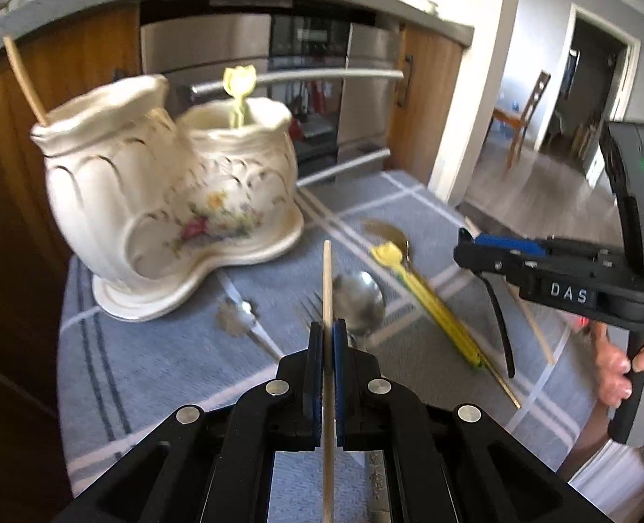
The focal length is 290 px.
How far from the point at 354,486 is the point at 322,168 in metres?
0.607

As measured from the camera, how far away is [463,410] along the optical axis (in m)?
0.063

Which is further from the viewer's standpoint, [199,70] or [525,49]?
[525,49]

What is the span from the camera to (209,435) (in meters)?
0.062

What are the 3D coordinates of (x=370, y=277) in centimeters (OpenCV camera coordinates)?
(3.9, 1.3, 23.2)

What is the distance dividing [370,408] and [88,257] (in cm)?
16.4

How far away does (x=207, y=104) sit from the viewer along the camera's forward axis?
18.4 centimetres

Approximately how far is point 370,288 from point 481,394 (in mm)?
116

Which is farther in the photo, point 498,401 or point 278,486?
point 498,401

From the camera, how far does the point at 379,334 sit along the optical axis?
0.651ft

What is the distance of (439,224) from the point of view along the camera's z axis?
29.8 cm

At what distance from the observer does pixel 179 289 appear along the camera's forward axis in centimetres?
18.1

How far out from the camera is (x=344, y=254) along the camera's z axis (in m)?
0.253

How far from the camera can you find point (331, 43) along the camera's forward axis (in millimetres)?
429

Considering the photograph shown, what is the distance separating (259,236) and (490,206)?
153.6cm

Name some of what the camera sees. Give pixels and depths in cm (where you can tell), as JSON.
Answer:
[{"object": "wooden chopstick", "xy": [328, 279]}, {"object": "white floral ceramic holder", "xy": [173, 204], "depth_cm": 14.2}, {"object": "wooden stick", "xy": [24, 81]}, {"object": "grey checked cloth", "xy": [141, 364], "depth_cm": 16.1}, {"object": "yellow utensil", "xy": [238, 90], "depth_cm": 18.6}]

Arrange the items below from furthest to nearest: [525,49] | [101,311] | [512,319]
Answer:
[525,49], [512,319], [101,311]

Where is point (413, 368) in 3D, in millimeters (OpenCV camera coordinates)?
(62, 72, 180)
